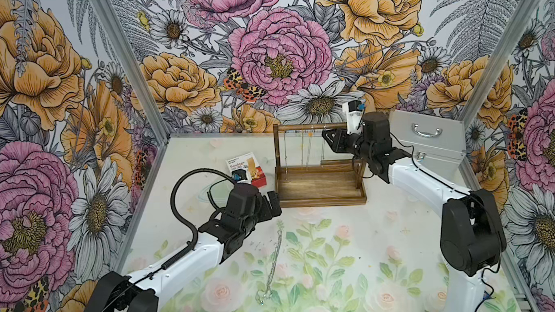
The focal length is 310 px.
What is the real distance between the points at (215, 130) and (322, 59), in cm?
53.2
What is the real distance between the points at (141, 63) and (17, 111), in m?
0.474
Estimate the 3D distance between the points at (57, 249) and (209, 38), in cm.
70.6
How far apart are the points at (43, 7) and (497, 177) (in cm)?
135.0
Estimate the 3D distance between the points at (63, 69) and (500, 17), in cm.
120.4
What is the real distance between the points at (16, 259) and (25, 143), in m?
0.236
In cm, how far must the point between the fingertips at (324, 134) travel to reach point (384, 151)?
24.0
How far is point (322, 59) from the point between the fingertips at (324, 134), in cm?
27.8
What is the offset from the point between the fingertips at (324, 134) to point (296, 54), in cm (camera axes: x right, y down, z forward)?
-8.6, -26.9, 8.0
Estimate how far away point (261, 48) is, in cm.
99.1
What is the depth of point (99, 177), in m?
0.877
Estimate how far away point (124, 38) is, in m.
0.955
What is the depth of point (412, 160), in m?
0.684
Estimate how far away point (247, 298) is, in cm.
84.1
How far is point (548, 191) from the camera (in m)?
0.830
